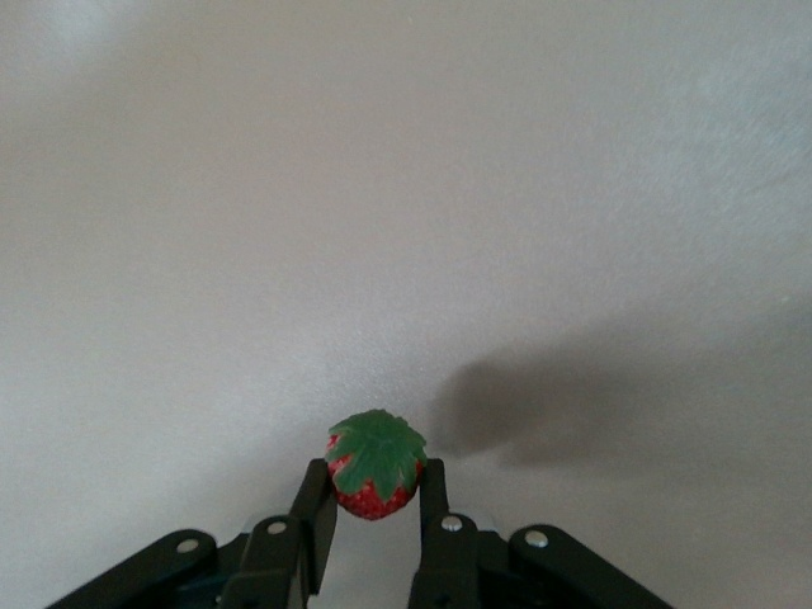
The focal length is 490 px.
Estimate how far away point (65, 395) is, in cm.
27.2
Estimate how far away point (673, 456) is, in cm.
16.4
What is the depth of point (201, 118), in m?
0.225
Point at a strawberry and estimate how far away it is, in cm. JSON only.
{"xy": [376, 472], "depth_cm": 14.1}
